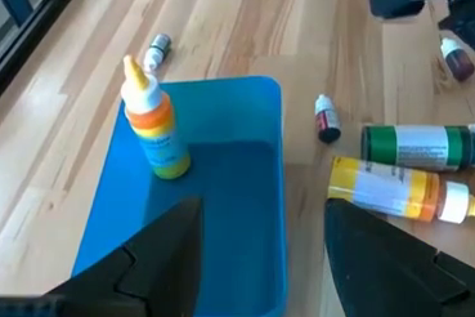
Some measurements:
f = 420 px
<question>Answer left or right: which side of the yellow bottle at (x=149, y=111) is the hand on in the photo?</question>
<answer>right</answer>
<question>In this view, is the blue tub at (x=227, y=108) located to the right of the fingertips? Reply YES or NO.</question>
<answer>NO.</answer>
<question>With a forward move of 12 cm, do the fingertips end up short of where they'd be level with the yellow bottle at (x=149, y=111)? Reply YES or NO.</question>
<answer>YES.</answer>
